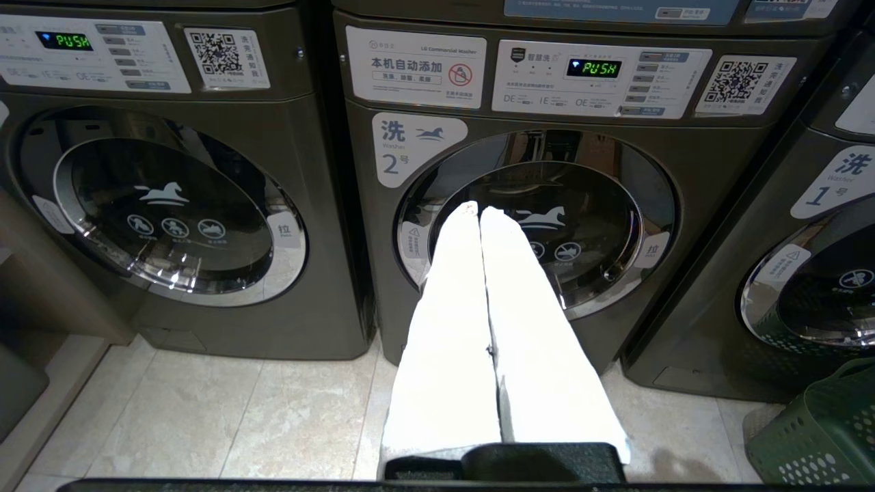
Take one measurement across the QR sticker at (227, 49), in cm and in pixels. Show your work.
True span ~ 8.3 cm
Opposite edges: (226, 86), (228, 29)
Span in the image = sqrt((228 - 226)**2 + (86 - 29)**2) = 57 px
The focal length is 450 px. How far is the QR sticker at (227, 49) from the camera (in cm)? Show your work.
Distance = focal length * true span / span in the image = 450 * 8.3 / 57 = 65.5 cm
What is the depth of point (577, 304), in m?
1.01
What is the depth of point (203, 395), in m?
1.26
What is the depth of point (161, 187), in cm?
84.8
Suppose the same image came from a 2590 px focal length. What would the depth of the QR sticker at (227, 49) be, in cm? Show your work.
Distance = focal length * true span / span in the image = 2590 * 8.3 / 57 = 377.1 cm
